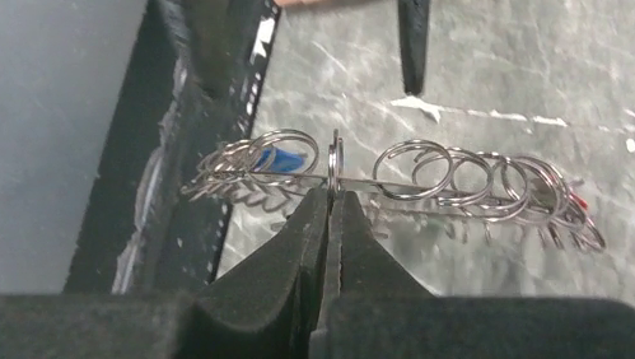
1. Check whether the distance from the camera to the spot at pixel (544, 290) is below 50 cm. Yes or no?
yes
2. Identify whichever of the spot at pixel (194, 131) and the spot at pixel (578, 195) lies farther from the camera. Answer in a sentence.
In terms of distance to the camera, between the spot at pixel (194, 131) and the spot at pixel (578, 195) the larger belongs to the spot at pixel (194, 131).
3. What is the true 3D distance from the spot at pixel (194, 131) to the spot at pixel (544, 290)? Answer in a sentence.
The actual distance between the spot at pixel (194, 131) and the spot at pixel (544, 290) is close to 26.8 cm.
